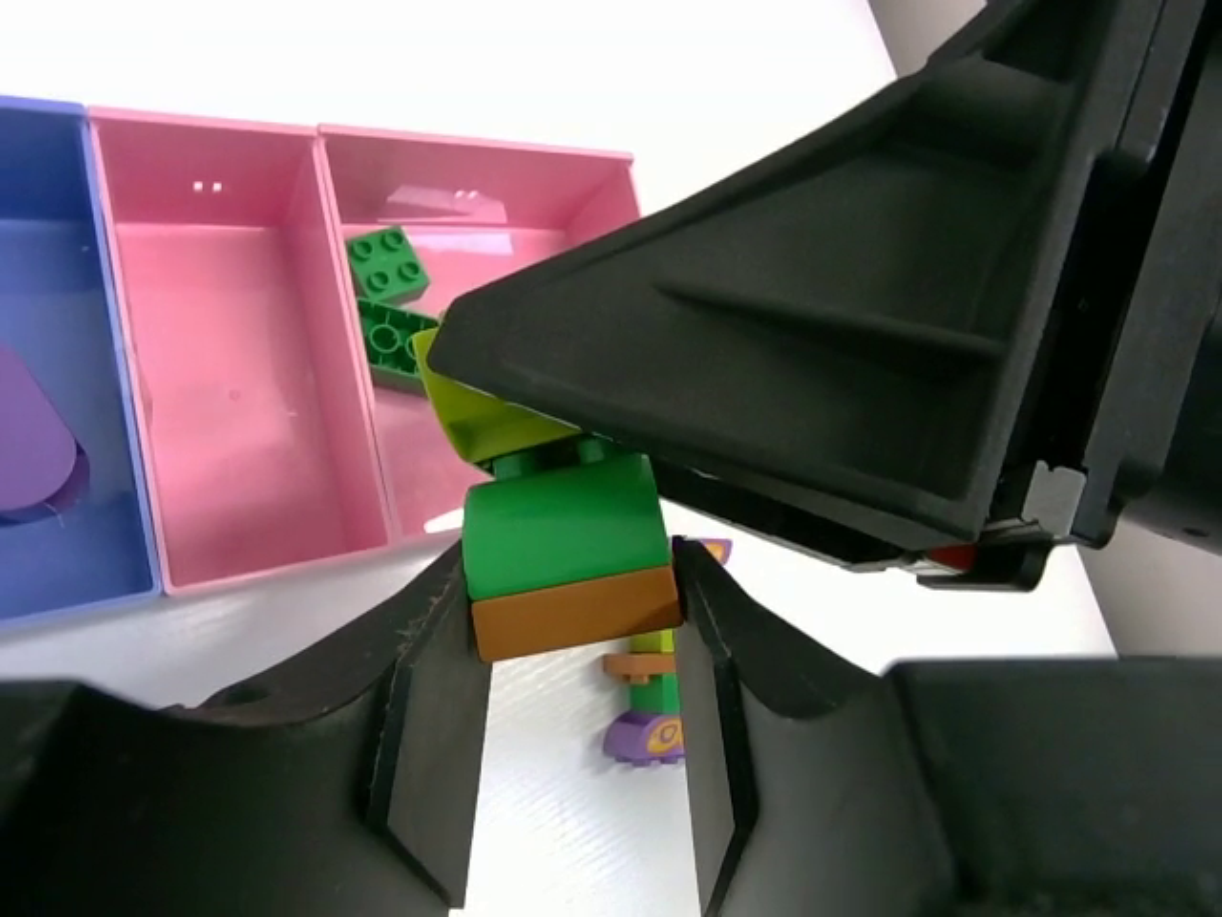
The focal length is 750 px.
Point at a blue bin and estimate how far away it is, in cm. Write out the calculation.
Position in the image: (86, 558)
Edge pixels: (80, 107), (80, 612)
Apparent size = 612 − 107 = 505 px
Actual size ≈ 17.7 cm
Depth = focal length × actual size ÷ apparent size = 750 × 17.7 ÷ 505 = 26.3 cm
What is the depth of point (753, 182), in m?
0.112
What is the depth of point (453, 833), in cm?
10.6
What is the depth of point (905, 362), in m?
0.102
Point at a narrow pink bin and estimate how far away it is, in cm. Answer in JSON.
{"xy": [231, 276], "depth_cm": 32.8}
